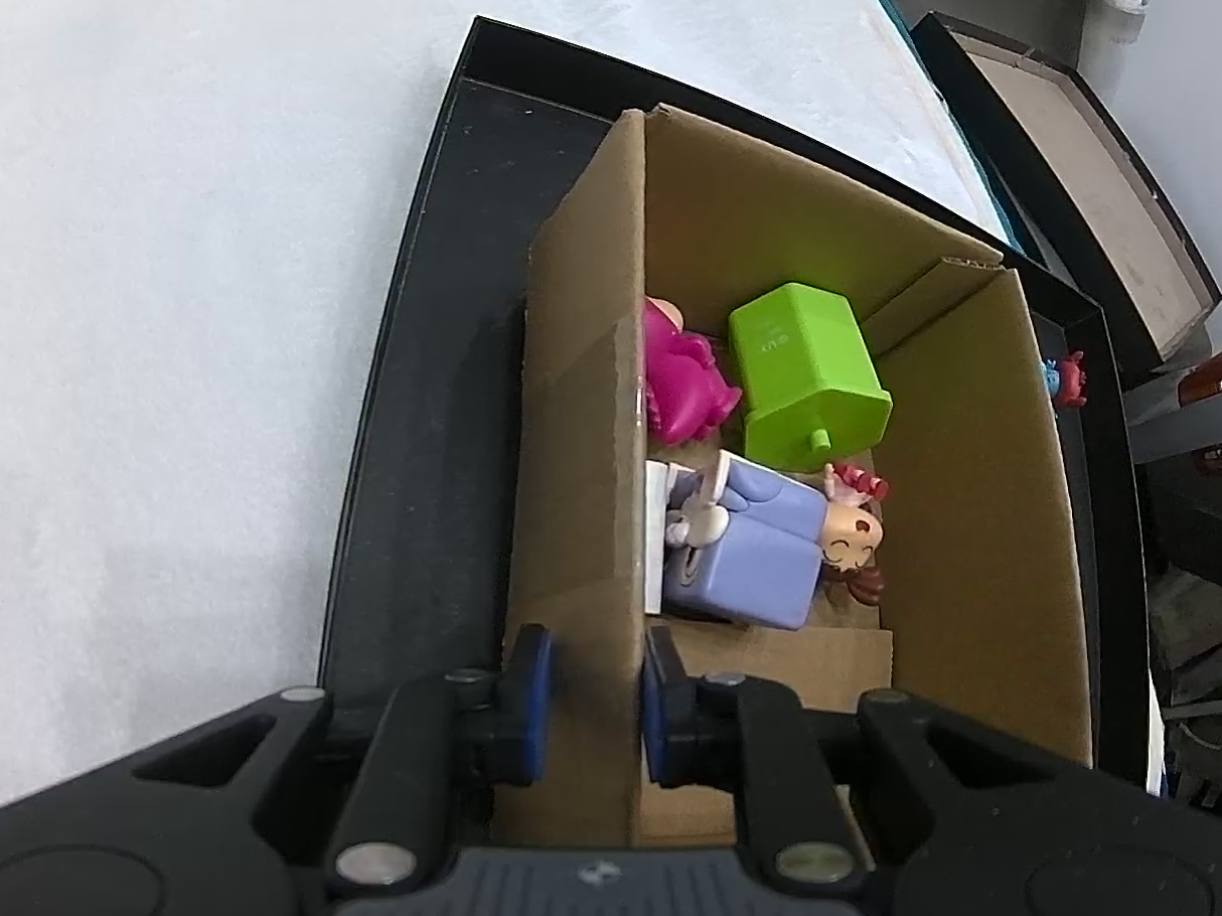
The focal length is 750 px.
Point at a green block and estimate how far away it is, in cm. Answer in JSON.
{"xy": [805, 390], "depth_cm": 24.0}
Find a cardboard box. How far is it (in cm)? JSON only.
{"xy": [976, 499], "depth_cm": 24.1}
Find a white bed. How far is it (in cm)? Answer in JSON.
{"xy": [100, 248], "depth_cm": 21.3}
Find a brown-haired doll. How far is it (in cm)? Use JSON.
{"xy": [852, 546], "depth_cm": 25.1}
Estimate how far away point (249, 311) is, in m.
0.23
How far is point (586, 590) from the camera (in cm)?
15.0
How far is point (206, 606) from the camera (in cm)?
19.9
